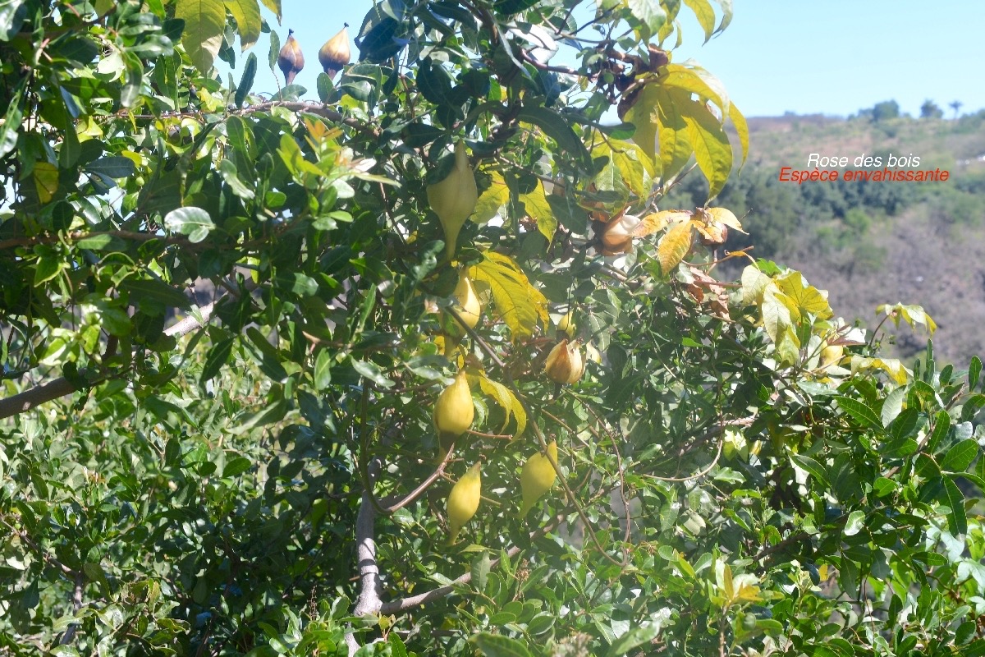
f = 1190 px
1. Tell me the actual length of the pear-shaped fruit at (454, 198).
0.061 m, roughly.
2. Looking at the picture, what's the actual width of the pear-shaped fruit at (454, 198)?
That'd be about 0.026 m.
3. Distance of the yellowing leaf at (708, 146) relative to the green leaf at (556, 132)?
Close to 0.079 m.
